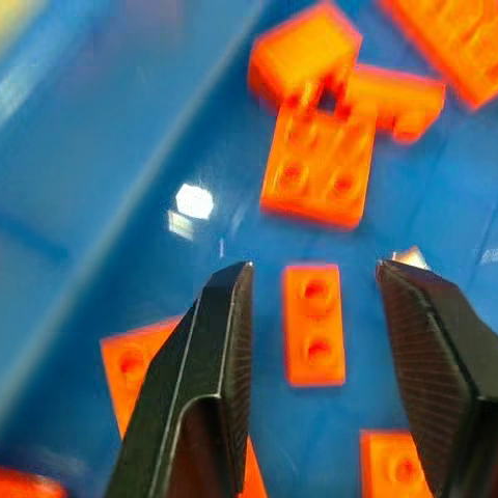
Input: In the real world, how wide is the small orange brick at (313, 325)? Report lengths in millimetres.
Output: Approximately 17 mm.
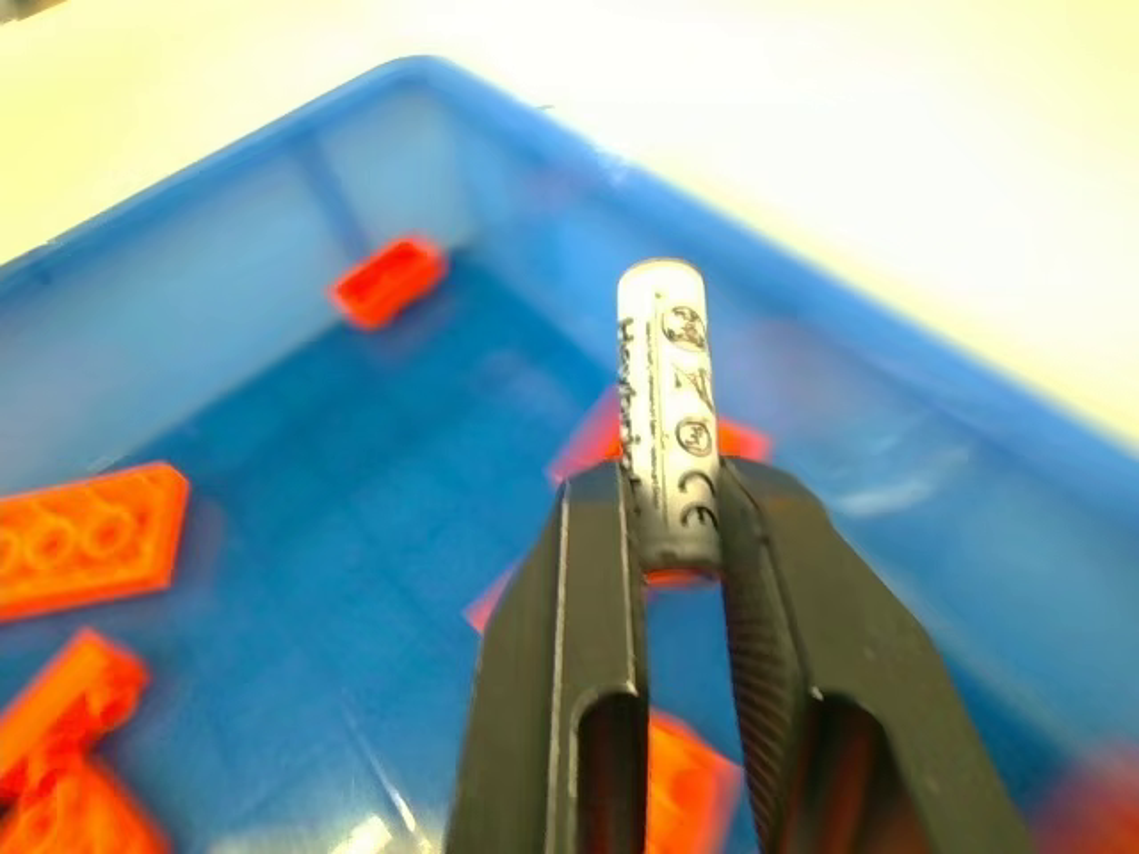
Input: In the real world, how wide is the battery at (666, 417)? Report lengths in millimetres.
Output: Approximately 14 mm.
